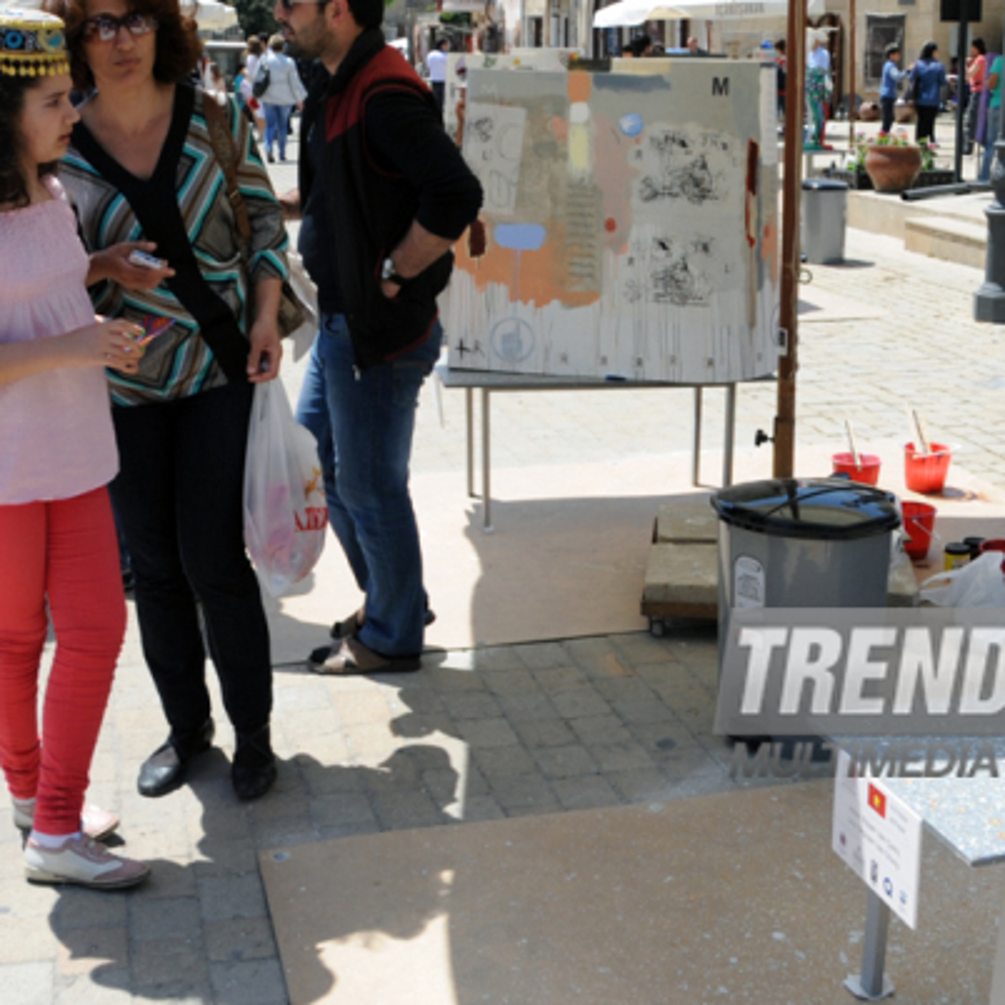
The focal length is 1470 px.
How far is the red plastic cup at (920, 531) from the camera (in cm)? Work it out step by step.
Endpoints: (916, 500), (916, 562)
Actual size ~ 22.9 cm
Apparent size = 562 - 500 = 62 px
Distance from the camera = focal length * actual size / apparent size = 1470 * 22.9 / 62 = 543.0 cm
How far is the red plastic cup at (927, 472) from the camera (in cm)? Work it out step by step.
Endpoints: (931, 443), (930, 495)
Actual size ~ 22.1 cm
Apparent size = sqrt((931 - 930)**2 + (495 - 443)**2) = 52 px
Distance from the camera = focal length * actual size / apparent size = 1470 * 22.1 / 52 = 624.8 cm
